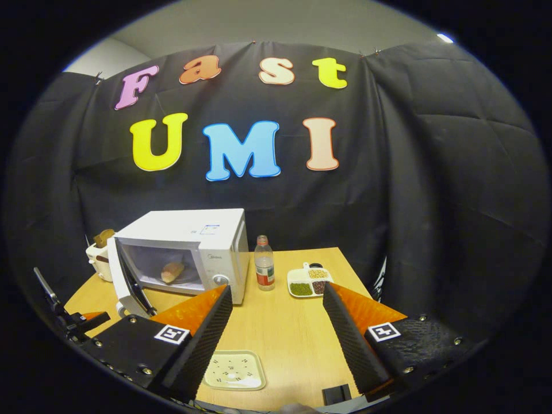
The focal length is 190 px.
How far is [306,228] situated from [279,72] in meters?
0.920

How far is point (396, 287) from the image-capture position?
26.01 inches

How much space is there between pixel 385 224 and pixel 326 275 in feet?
1.748

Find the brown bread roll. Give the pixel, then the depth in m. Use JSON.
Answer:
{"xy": [172, 271], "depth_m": 0.517}

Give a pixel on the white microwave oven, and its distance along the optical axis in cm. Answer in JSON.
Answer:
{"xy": [188, 250], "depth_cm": 46.0}

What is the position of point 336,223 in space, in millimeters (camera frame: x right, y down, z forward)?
(303, 96, 889)

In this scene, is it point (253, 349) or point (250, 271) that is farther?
point (250, 271)

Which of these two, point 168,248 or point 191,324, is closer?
point 191,324

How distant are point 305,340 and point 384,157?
0.911 m

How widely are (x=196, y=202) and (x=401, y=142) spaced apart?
0.997m

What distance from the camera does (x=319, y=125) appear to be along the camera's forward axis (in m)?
0.781

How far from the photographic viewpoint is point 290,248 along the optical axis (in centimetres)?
91.3

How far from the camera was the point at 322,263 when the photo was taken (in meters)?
0.707

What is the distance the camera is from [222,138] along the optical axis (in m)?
0.759

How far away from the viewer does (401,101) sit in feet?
1.838

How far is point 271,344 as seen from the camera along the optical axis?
336mm

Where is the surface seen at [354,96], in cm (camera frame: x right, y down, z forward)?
(40.6, -65.6, 73.0)

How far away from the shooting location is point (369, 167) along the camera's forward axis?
0.822 m

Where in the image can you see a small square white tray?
[234,371]

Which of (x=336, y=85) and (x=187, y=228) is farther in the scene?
(x=336, y=85)
